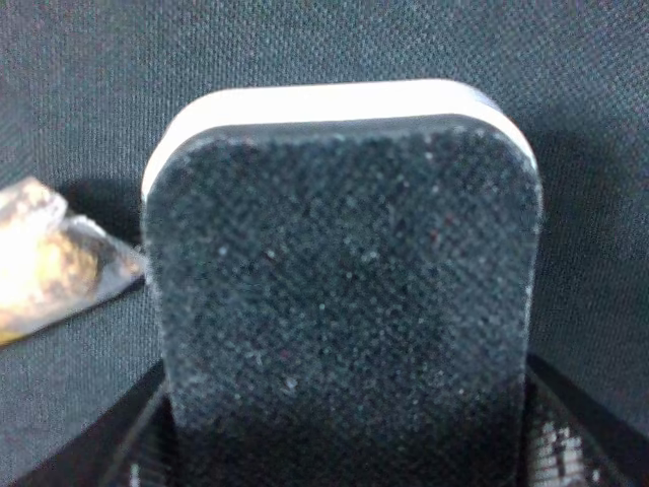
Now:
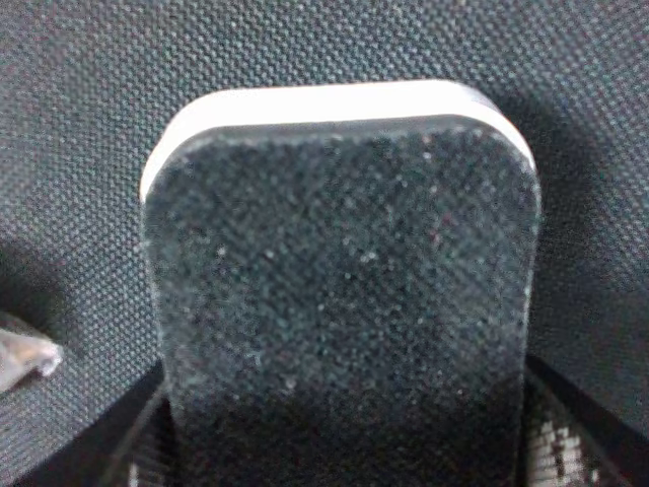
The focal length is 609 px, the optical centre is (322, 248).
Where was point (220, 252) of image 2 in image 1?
moved
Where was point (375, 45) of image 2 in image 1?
[395, 34]
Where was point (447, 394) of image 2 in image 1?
moved
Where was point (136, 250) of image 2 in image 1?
hidden
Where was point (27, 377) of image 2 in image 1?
[127, 290]
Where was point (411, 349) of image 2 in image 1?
moved
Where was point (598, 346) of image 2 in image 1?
[558, 260]
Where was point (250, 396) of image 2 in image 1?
moved
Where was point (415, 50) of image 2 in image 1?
[423, 38]
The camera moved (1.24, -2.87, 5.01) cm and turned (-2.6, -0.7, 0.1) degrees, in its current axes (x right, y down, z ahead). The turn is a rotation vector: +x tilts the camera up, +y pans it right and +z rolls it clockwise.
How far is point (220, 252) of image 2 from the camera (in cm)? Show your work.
Same point in image 1: it moved, so can't triangulate
Estimated depth ≈ 8.9 cm
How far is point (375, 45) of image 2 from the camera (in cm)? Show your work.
Same point in image 1: (395, 34)
Lens distortion: small
Corrected for the turn = (395, 34) rotated by (2.6, 0.7, -0.1) degrees = (403, 2)
Disparity in y = 2 − 45 = -43 px
Pixels from centre = 2 − 248 = -246 px
Depth = (focal length × move down − pixels from centre × move ahead) ÷ disparity = (609 × (-2.87) − (-246) × 5.01) ÷ (-43) = (-1747.83 − (-1232.46)) ÷ (-43) = -515.37 ÷ (-43) = 12.0 cm
